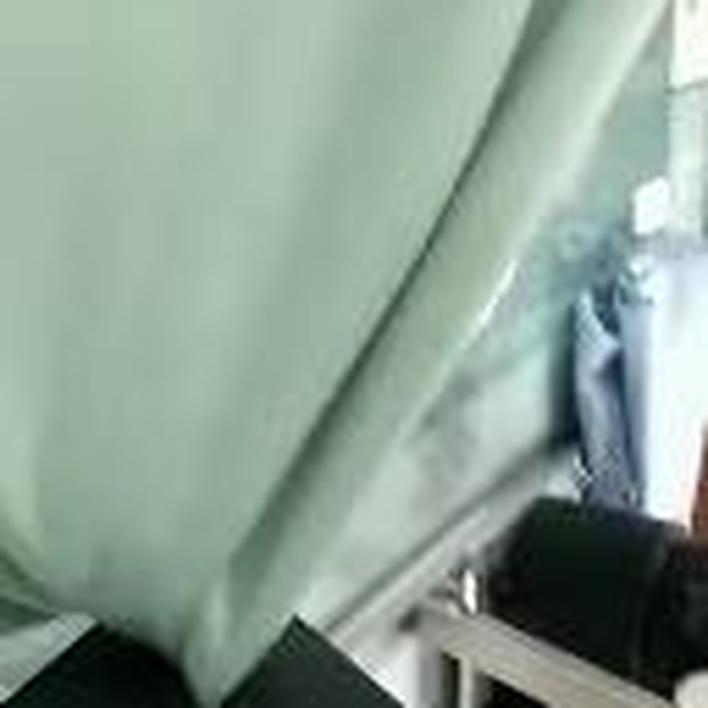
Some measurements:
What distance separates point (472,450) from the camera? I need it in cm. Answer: About 61.6 centimetres.
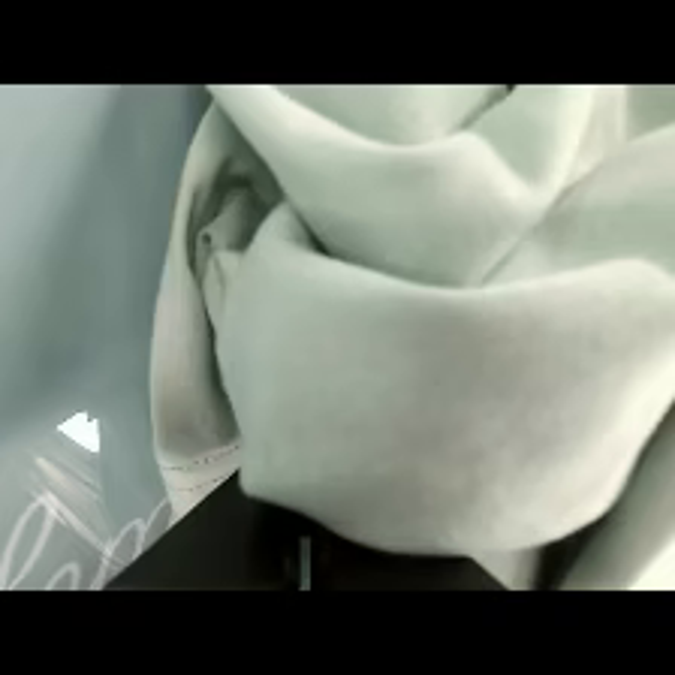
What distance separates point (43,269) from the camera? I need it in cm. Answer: About 14.8 centimetres.
